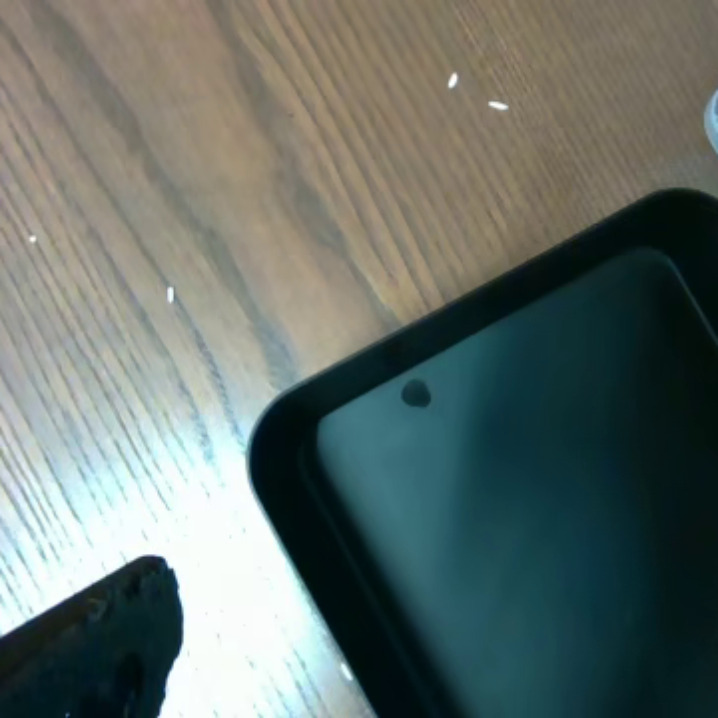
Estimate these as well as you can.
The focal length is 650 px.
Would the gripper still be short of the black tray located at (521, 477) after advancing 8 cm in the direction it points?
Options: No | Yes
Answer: Yes
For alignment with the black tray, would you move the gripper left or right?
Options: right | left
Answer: right
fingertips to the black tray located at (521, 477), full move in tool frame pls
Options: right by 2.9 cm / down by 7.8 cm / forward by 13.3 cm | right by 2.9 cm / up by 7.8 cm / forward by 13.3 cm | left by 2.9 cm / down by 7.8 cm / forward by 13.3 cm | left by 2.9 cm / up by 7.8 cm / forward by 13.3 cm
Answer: right by 2.9 cm / down by 7.8 cm / forward by 13.3 cm
